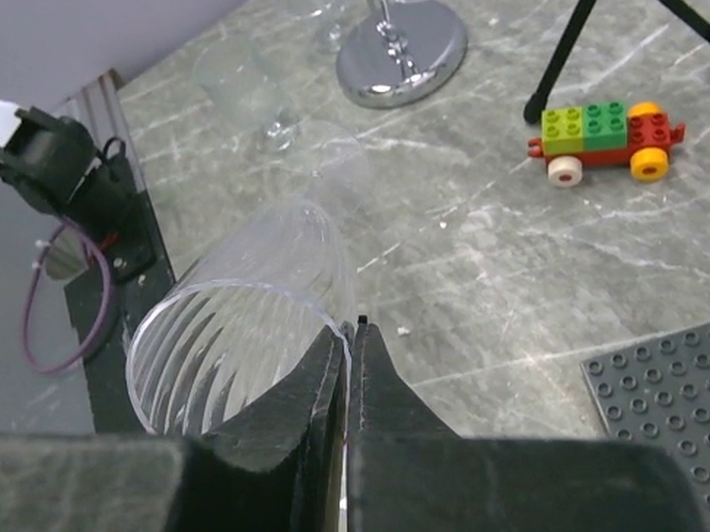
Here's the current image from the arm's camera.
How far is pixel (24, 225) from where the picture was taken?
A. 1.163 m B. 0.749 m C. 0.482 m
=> B
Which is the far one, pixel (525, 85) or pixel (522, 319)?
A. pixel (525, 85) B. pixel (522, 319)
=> A
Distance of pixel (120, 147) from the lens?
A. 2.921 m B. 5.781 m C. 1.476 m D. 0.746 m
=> D
